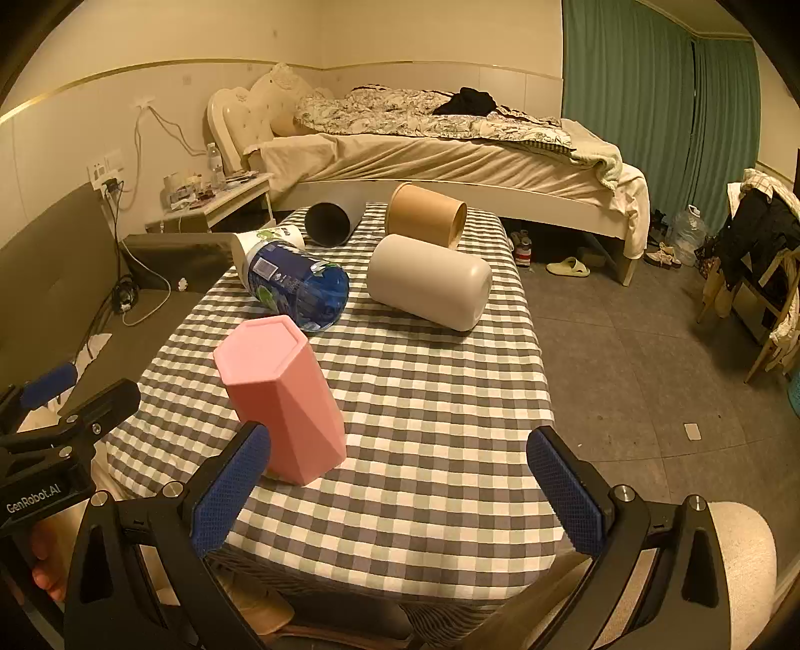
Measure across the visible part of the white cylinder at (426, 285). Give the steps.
Real span ≈ 6.6 cm
Endpoints: (417, 315), (440, 246)
Apparent span = sqrt((440 - 417)^2 + (315 - 246)^2) = 73 px
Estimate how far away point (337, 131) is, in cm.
122.1
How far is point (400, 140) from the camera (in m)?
1.105
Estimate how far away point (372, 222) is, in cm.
48.3
